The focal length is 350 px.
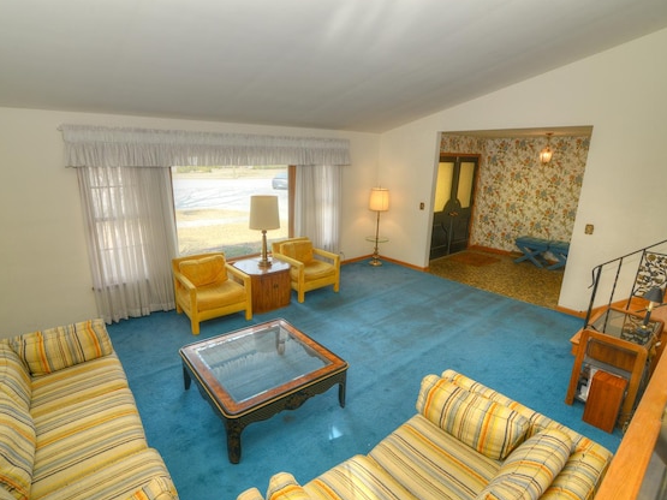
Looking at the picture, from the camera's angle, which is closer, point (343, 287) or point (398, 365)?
point (398, 365)

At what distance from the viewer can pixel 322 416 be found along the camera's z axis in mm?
2581

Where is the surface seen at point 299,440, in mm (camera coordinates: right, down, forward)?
(-232, 1282, 2358)

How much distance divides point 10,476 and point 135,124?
3.30 meters

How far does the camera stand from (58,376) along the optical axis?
7.46 ft

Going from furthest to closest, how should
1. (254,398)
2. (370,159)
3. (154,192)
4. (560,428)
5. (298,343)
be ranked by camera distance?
(370,159) → (154,192) → (298,343) → (254,398) → (560,428)

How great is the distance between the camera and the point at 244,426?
209 centimetres

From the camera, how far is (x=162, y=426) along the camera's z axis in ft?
7.99

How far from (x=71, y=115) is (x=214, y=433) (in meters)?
3.20

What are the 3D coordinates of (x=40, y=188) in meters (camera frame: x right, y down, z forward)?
(-2.84, -0.60, 3.26)

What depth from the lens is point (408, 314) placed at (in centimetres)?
434

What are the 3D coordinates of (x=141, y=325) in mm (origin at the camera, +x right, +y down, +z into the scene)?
(-2189, 851, 3881)

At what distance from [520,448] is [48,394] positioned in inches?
103

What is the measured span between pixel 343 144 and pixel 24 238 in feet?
13.8

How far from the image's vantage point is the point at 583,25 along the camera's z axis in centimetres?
306

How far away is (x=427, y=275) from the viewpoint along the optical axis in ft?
19.0

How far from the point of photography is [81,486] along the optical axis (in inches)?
60.5

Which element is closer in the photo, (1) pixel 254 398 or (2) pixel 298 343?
(1) pixel 254 398

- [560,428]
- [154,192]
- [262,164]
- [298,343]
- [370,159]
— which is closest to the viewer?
[560,428]

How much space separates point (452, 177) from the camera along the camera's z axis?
6.65 m

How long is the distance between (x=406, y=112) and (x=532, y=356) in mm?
3449

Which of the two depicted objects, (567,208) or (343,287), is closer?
(343,287)

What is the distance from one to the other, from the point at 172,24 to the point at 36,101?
5.84 ft
